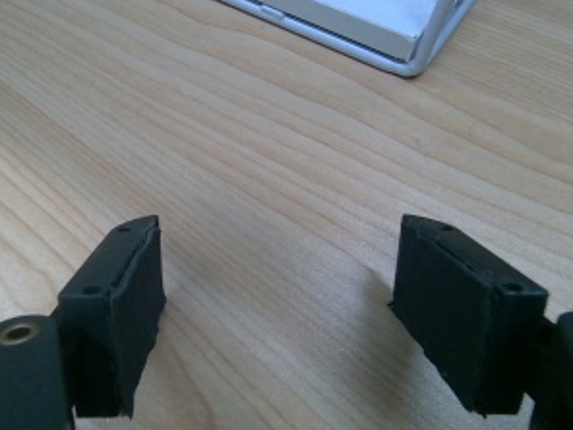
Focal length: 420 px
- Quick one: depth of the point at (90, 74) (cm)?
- 15.0 cm
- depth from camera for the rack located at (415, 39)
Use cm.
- 14.9 cm
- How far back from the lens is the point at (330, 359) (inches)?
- 4.2 in
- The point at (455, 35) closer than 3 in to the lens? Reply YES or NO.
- NO
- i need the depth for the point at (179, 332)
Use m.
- 0.106 m
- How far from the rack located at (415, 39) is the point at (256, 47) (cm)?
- 5.8 cm
